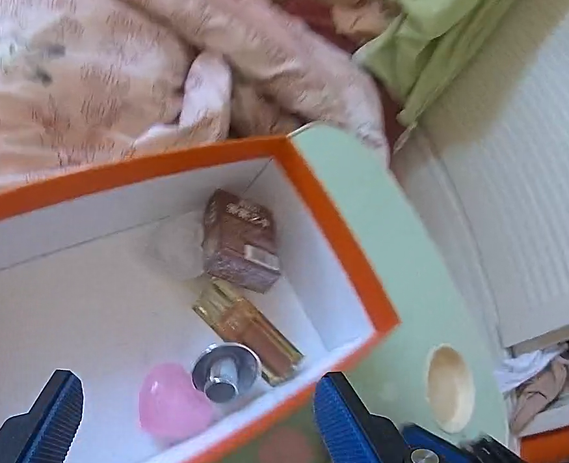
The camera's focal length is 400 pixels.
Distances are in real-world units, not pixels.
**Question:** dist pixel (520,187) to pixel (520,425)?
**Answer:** About 43.8cm, straight-line.

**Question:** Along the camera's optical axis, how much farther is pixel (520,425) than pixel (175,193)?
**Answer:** About 37.5cm.

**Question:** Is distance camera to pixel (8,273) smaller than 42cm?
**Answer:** Yes.

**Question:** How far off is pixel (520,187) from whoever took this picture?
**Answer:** I'd say 68.9cm.

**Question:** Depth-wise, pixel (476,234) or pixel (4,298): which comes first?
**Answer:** Pixel (4,298) is closer.

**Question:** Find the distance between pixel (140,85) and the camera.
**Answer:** The camera is 34.2cm from pixel (140,85).

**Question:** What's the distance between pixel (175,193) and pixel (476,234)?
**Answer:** Roughly 72.3cm.

